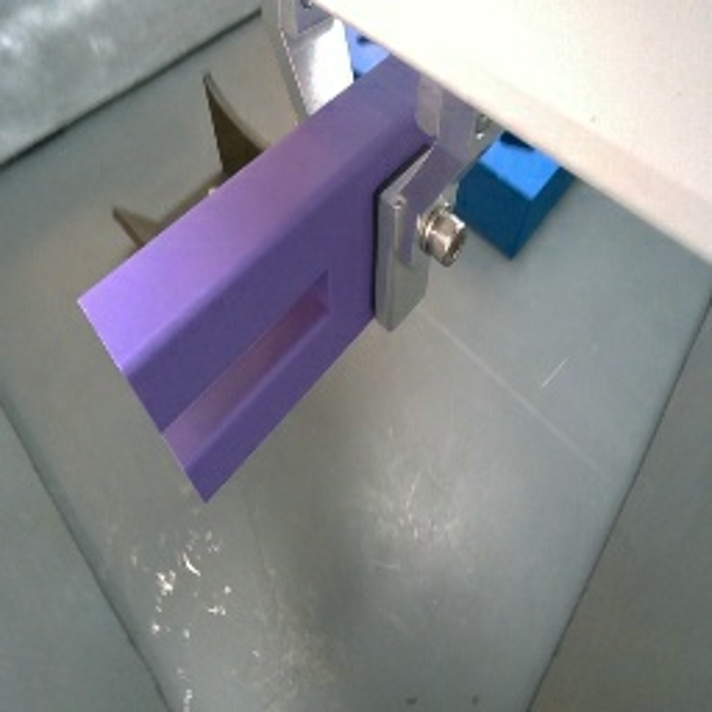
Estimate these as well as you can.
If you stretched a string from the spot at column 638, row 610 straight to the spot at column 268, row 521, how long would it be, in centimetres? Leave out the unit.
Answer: 20.3
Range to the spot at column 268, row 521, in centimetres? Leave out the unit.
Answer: 26.6
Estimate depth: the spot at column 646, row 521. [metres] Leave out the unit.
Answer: 0.247
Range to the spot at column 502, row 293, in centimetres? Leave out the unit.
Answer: 34.2
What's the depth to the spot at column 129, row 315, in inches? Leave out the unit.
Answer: 3.4
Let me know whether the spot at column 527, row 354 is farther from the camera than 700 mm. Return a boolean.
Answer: False
